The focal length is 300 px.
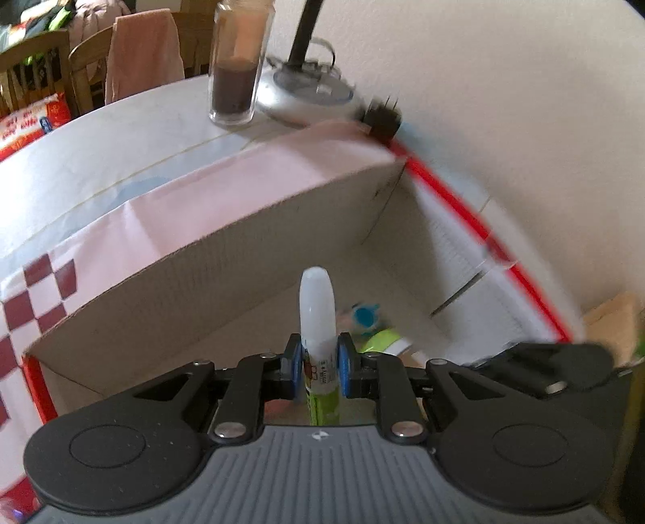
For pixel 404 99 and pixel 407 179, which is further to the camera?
pixel 404 99

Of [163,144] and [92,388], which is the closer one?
[92,388]

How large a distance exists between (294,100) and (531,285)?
359mm

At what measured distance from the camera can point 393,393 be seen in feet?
0.247

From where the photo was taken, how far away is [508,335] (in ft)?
0.672

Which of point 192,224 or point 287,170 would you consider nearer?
point 192,224

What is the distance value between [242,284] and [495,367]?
0.172 meters

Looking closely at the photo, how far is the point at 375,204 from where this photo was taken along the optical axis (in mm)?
242

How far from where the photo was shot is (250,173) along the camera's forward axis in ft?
1.013

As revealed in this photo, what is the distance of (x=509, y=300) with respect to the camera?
7.59 inches

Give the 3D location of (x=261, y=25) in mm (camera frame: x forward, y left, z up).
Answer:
(243, 62, 261)

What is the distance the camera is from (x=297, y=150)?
0.346 m

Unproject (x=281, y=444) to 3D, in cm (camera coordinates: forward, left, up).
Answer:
(5.6, 0.8, -3.7)

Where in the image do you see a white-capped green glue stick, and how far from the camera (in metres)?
(317,319), 0.125 metres

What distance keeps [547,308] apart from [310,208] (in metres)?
0.183

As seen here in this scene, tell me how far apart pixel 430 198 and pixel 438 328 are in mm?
125

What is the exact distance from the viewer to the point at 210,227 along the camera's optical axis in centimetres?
26.3

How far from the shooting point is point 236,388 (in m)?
0.077
